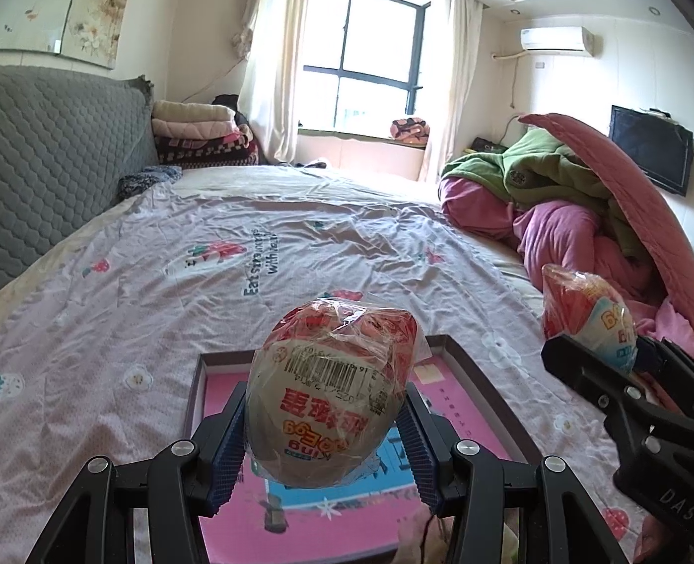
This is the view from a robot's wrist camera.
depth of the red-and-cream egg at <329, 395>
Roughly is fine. The red-and-cream egg at <329, 395> sits about 8 centimetres away.
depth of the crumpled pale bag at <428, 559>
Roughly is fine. The crumpled pale bag at <428, 559> sits about 12 centimetres away.
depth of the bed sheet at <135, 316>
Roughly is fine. The bed sheet at <135, 316> sits about 35 centimetres away.
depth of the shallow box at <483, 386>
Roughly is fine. The shallow box at <483, 386> sits about 31 centimetres away.
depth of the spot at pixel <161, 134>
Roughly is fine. The spot at pixel <161, 134> sits about 140 centimetres away.
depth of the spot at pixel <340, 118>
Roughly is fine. The spot at pixel <340, 118> sits about 317 centimetres away.
